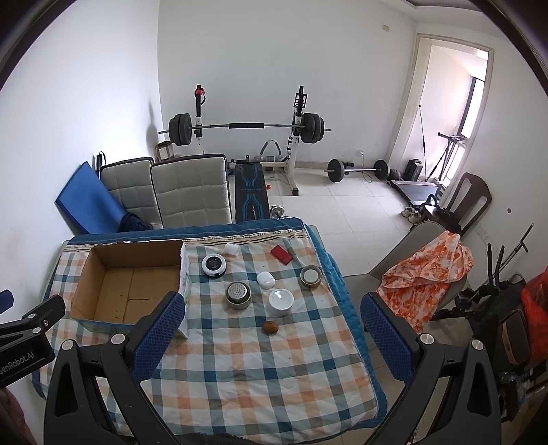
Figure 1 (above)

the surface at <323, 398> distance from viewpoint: 0.4 m.
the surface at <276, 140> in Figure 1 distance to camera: 2.3 m.
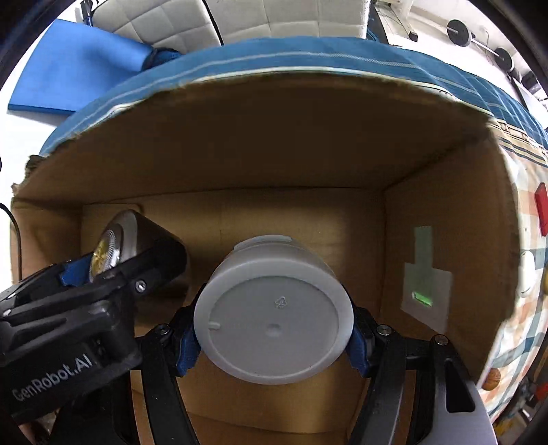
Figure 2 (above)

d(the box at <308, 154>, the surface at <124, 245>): 0.1 m.
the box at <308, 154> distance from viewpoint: 0.1 m.
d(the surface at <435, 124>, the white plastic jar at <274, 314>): 0.1 m.
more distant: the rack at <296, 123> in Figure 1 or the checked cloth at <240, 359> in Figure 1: The rack.
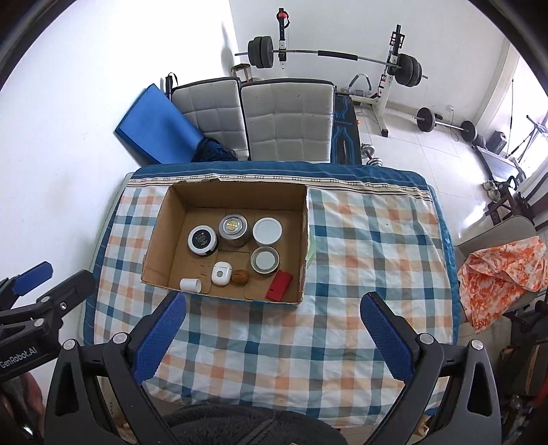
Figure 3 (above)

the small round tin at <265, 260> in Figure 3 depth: 0.5 m.
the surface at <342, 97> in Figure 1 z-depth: 2.0 m.
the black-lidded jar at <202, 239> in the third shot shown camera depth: 0.5 m.
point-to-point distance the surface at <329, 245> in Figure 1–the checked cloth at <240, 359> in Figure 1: 1.4 m.
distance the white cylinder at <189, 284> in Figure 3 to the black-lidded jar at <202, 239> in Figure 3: 0.1 m.
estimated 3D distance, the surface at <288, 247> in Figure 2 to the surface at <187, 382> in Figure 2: 0.2 m.
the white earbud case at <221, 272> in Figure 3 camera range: 0.5 m.
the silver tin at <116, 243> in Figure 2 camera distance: 0.1 m.
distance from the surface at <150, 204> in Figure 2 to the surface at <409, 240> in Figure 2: 0.2 m.
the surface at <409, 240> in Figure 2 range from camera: 0.1 m.
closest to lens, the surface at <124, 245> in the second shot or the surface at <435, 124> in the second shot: The surface at <435, 124> in the second shot.
